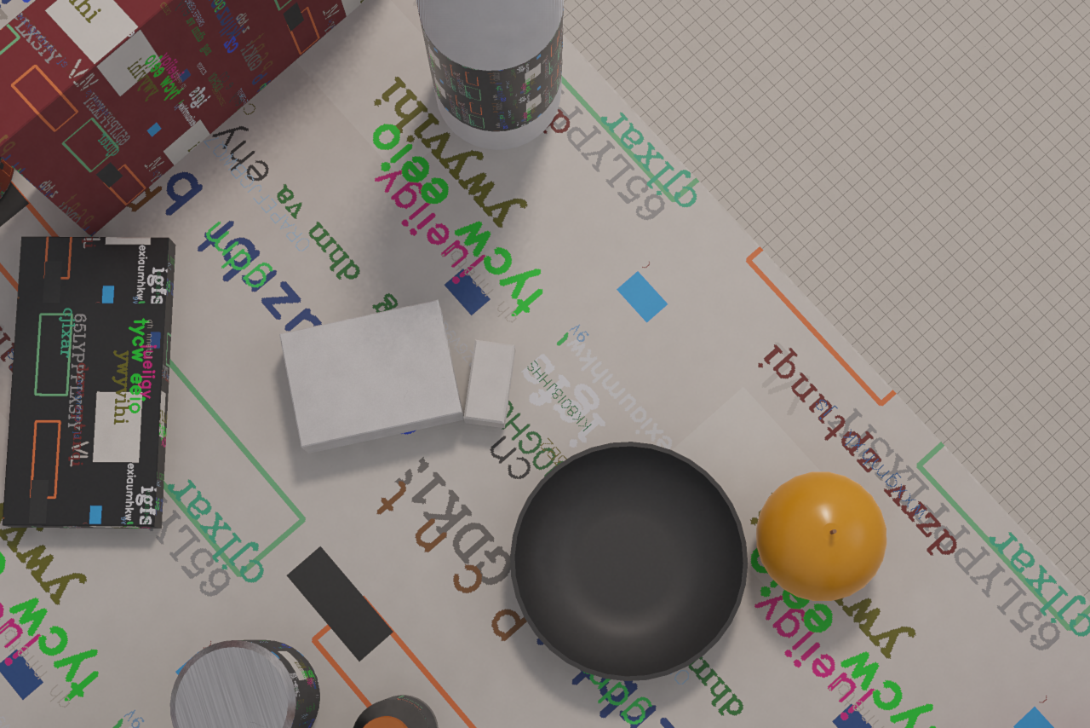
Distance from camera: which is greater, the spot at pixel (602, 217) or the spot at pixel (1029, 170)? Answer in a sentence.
Between the spot at pixel (602, 217) and the spot at pixel (1029, 170), the more distant from the lens is the spot at pixel (1029, 170).
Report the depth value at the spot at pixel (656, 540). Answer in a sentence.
Relative to the camera, the spot at pixel (656, 540) sits at a depth of 104.5cm.
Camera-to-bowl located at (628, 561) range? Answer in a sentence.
Looking through the camera, the bowl located at (628, 561) is about 104.3cm away.
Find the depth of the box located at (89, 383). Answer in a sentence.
The scene depth at the box located at (89, 383) is 104.6cm.
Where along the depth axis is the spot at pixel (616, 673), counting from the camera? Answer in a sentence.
The spot at pixel (616, 673) has a depth from the camera of 100.4cm.
